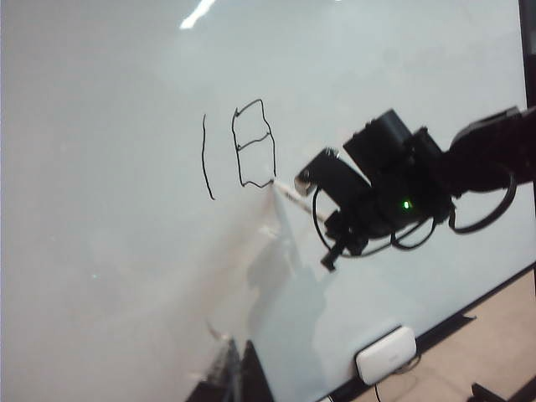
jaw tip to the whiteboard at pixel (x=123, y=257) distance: 0.449 m
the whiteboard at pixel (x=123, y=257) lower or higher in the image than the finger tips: higher
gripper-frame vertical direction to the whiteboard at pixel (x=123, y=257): down
